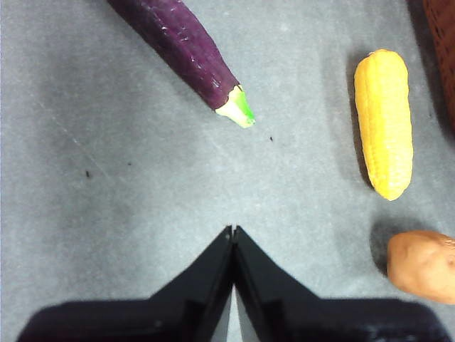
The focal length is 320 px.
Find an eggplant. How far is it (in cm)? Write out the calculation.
Pixel: (181, 46)
Opposite edges: (172, 69), (208, 34)
Size in pixels = √((208 − 172)² + (69 − 34)²) = 50 px
Physical size ≈ 3.7 cm
Distance = focal length × physical size ÷ size in pixels = 320 × 3.7 ÷ 50 = 23.7 cm
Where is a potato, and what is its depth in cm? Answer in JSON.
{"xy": [423, 266], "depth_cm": 25.5}
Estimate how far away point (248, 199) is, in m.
0.262
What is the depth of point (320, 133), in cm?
29.4
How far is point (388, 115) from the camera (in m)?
0.279
